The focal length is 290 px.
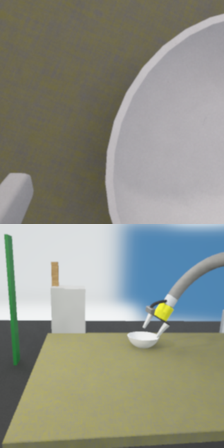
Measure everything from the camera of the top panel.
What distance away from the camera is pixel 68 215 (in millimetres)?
169

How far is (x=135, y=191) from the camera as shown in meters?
0.146

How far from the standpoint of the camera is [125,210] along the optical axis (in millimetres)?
133

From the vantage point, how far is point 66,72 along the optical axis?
164 millimetres

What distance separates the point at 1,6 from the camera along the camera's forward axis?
0.524 ft

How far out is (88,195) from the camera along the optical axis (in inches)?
6.67

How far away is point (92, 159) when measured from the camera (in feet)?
0.552

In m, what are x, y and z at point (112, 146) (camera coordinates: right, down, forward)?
(0.001, 0.014, 0.119)

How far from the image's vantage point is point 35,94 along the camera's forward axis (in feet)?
0.538

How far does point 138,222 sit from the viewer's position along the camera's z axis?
0.140 metres
